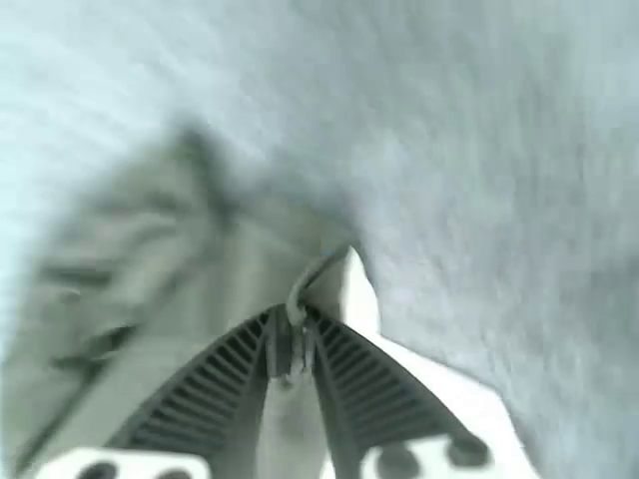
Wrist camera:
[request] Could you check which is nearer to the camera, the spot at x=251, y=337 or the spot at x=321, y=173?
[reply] the spot at x=251, y=337
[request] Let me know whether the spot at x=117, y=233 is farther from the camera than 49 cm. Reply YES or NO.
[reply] NO
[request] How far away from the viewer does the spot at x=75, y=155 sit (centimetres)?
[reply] ~22.0 cm
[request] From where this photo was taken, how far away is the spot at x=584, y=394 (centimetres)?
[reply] ~21.2 cm
